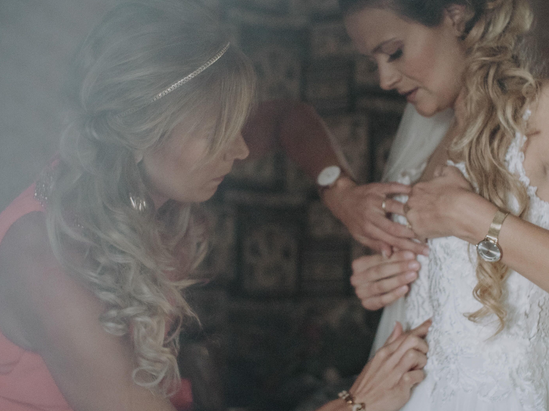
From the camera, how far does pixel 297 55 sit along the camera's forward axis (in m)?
3.21

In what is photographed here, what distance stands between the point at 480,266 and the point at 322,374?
78.3 inches

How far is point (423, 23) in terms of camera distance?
1212mm

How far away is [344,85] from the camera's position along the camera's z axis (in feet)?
10.6

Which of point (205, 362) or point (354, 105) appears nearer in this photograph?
point (205, 362)

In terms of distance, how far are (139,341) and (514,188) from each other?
757mm

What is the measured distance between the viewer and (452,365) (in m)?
1.10

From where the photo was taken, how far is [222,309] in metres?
3.15

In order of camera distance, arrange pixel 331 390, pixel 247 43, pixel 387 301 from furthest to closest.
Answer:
pixel 247 43
pixel 331 390
pixel 387 301

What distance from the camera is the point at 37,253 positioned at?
3.08 ft

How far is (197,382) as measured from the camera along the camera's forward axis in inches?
102

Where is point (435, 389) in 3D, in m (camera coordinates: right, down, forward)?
(0.34, 0.39, 1.12)

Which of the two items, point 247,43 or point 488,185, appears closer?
point 488,185

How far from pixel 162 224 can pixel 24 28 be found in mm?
485

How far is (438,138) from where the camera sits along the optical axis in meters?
1.52

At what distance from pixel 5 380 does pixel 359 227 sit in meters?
0.84

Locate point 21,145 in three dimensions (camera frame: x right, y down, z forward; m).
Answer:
(-0.47, -0.11, 1.03)

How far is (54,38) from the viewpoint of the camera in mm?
1097

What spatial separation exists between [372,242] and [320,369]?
172 cm

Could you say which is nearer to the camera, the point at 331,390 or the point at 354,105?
the point at 331,390

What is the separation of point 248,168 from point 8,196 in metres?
2.22

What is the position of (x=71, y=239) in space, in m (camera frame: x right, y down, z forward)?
(-0.36, 0.06, 0.96)

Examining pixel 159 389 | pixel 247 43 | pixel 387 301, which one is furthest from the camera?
pixel 247 43
